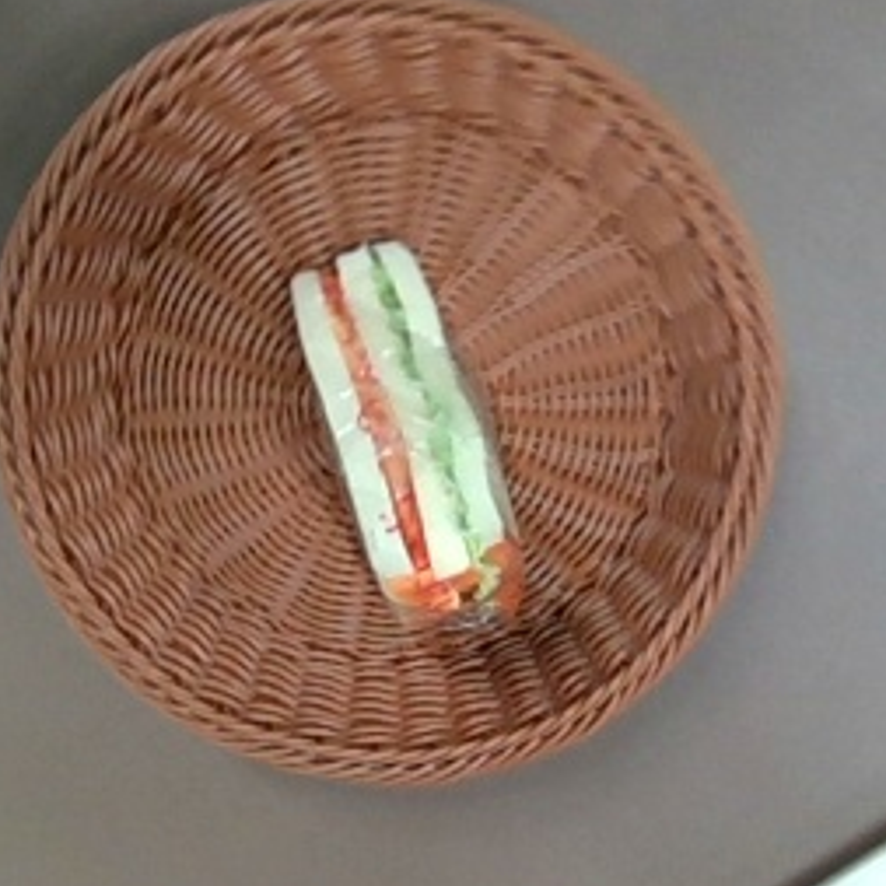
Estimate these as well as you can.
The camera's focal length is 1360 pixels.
**Question:** On a crowded shelf, which would be harder to squeeze into a gap, the plastic-wrapped triangular white-bread sandwich or the reddish-brown wicker basket seen at <302, 127>?
**Answer:** the reddish-brown wicker basket

**Question:** If the left arm grips the plastic-wrapped triangular white-bread sandwich across its width and the right arm grips the reddish-brown wicker basket seen at <302, 127> the same way, which arm's gripper is open narrower, left arm or right arm?
**Answer:** left arm

